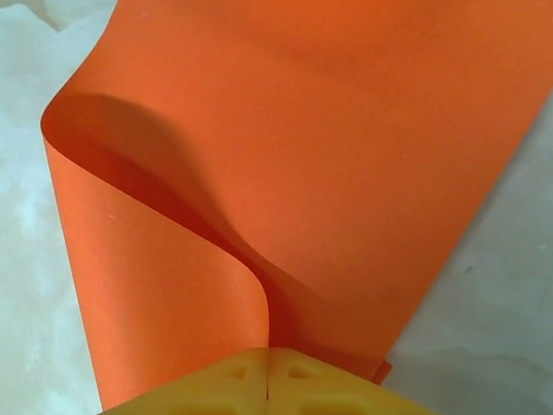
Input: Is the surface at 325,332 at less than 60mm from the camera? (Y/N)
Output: N.
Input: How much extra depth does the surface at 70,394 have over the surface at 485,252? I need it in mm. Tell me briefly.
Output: 36mm behind.
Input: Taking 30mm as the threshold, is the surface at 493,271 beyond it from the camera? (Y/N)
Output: Y.
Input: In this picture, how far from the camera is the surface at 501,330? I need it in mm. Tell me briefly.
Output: Looks like 84mm.
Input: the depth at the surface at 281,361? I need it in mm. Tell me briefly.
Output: Roughly 84mm from the viewpoint.
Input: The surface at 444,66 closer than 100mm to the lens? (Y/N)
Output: Y.
